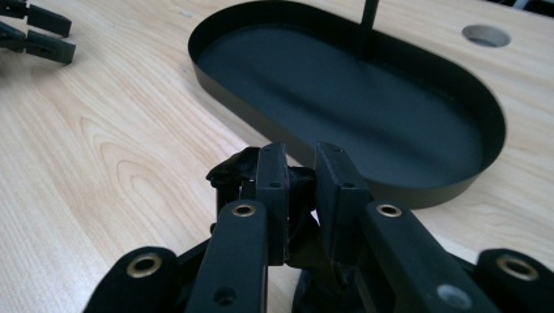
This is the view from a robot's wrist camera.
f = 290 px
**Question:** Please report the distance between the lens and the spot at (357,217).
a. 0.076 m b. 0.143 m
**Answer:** a. 0.076 m

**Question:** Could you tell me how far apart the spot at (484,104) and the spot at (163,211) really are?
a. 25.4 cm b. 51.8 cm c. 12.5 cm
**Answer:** a. 25.4 cm

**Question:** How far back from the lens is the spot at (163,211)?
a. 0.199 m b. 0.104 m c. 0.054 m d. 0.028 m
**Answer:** a. 0.199 m

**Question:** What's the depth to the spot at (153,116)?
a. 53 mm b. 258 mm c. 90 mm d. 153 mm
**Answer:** b. 258 mm

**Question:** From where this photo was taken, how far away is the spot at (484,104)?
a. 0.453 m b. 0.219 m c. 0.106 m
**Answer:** b. 0.219 m

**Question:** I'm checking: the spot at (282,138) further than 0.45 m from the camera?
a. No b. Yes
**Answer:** a. No

